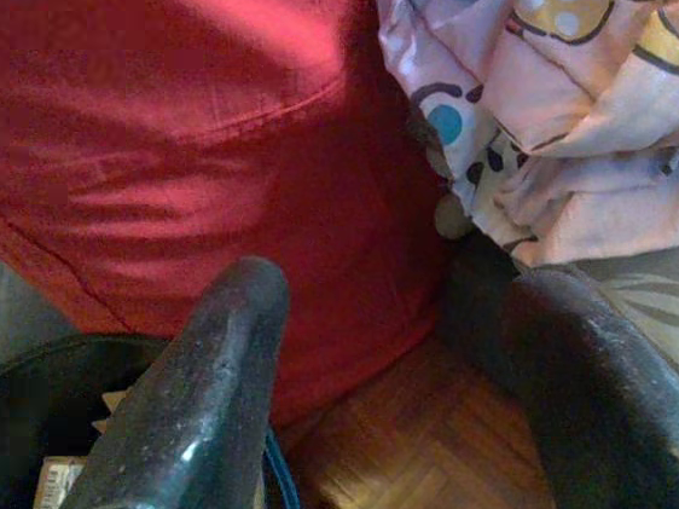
Measured from the camera, the point at (224, 284) is 8.5 centimetres away.
The distance of the point at (48, 152) from the point at (611, 462) is about 19.4 centimetres.
The point at (677, 105) has a depth from the camera of 17.4 centimetres.
Relative to the camera, the point at (48, 152) sits at a depth of 18.0 centimetres.
The camera sees the point at (100, 232) at a depth of 22.1 centimetres.
The point at (340, 328) is at a depth of 40.1 centimetres.
Relative to the camera, the point at (197, 225) sits at a depth of 25.1 centimetres.
The point at (611, 462) sits 6.1 centimetres from the camera.
